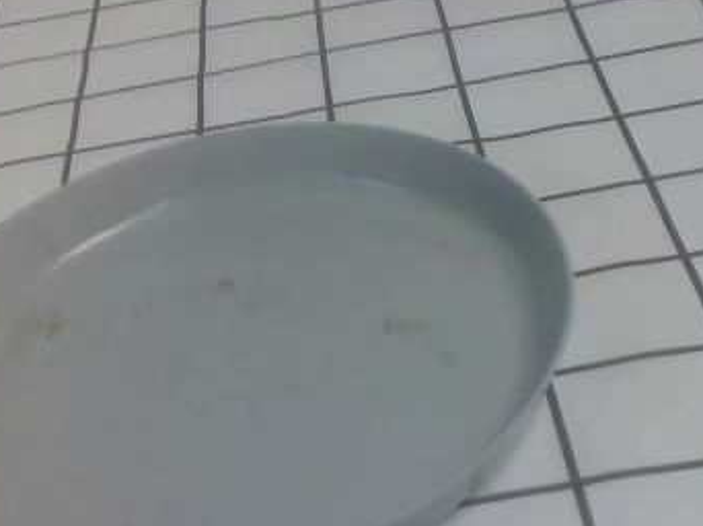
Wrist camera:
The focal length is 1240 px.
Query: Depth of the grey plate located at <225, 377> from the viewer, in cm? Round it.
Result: I'd estimate 35 centimetres.
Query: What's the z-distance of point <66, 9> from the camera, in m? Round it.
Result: 0.57 metres from the camera.
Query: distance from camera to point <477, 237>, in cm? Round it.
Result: It's about 38 centimetres away.
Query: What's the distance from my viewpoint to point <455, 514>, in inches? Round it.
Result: Roughly 12 inches.
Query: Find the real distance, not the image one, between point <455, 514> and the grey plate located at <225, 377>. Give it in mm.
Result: 85 millimetres
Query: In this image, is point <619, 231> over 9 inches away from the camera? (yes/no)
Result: Yes.
